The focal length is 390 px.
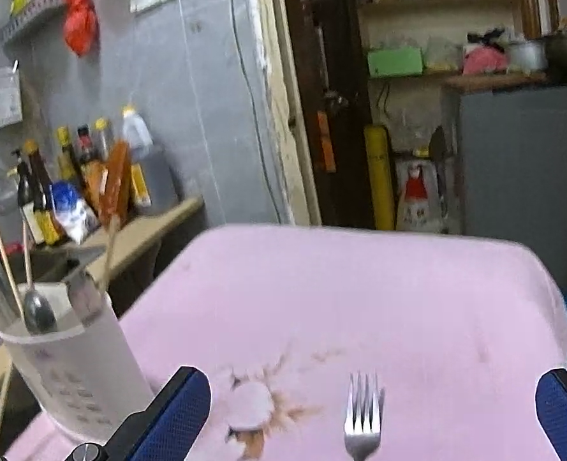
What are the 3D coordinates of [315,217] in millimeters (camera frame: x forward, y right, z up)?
(869, 70, 29)

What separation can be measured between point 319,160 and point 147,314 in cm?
56.2

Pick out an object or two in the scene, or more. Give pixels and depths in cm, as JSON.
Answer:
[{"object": "caddy", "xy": [69, 362], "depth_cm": 23.0}]

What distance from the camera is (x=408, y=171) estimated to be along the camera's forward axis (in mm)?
1759

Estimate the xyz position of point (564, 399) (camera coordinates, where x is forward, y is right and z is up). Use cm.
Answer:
(7.2, 6.8, -4.2)

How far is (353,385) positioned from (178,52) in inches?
29.95

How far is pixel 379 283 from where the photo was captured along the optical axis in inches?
16.01

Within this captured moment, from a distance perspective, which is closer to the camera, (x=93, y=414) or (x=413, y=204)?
(x=93, y=414)

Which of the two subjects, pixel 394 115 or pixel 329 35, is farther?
pixel 394 115

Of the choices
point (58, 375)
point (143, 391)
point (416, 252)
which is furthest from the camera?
point (416, 252)

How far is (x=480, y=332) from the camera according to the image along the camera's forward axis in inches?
11.74

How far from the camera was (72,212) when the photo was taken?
0.845 metres

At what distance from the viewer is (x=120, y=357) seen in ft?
0.815

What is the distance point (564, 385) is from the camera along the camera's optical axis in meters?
0.076

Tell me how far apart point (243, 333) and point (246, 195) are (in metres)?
0.519

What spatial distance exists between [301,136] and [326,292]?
0.475 m

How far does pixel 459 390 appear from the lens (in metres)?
0.250

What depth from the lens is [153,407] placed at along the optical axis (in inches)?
3.46
